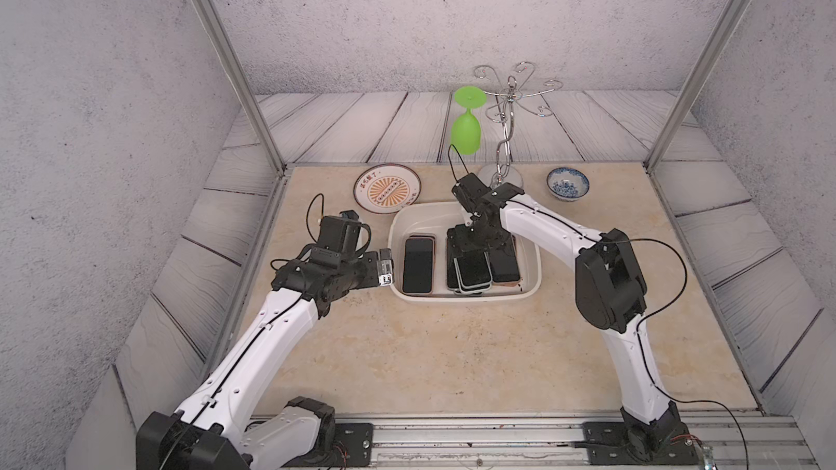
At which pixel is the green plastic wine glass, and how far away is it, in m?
(465, 139), 0.997 m
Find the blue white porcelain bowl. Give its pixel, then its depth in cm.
(566, 184), 116.8 cm
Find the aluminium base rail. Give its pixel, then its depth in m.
(511, 444), 0.761 m
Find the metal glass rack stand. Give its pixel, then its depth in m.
(498, 171), 1.160 m
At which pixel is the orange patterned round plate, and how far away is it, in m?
(385, 188), 1.176 m
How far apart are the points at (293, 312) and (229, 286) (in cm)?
60.8
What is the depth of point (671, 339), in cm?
88.6
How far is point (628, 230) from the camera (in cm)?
107.4
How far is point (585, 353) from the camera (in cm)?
86.2
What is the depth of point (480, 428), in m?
0.778
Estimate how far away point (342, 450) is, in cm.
73.8
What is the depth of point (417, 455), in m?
0.738
